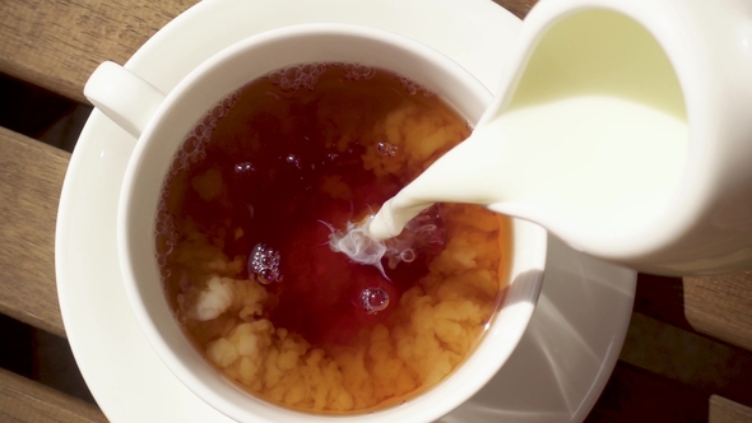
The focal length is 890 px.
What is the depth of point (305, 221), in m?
0.246
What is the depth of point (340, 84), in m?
0.233
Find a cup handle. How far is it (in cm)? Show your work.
Position in the image: (122, 97)
Edge pixels: (92, 74), (151, 117)
Size in the image = sqrt((151 - 92)^2 + (117 - 74)^2) = 73 px
Real size ≈ 1.6 cm
Depth = focal length * real size / size in the image = 890 * 1.6 / 73 = 19.5 cm
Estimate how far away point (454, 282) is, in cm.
23.2
